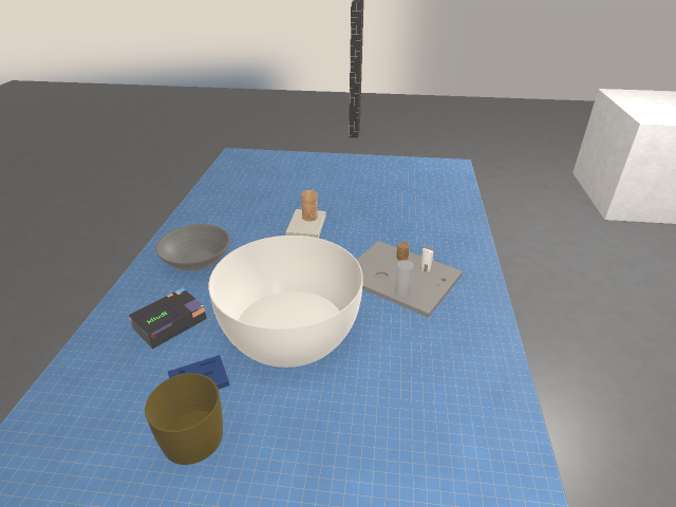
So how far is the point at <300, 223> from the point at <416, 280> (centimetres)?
31.9
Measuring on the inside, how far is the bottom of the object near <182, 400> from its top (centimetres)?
7.2
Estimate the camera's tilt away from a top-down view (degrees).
56
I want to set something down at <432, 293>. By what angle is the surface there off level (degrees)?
0
